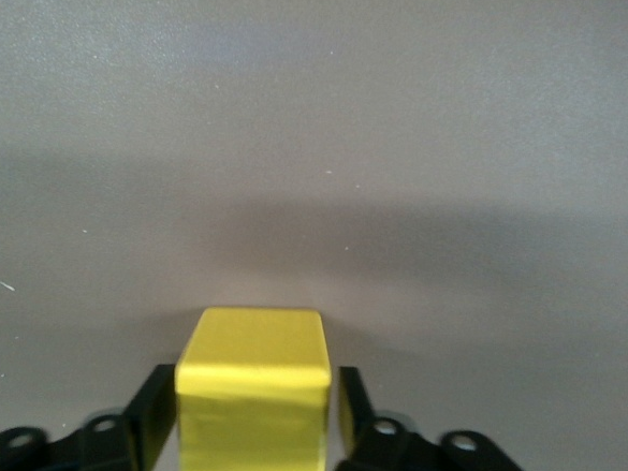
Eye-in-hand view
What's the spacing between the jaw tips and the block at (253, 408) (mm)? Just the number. 32
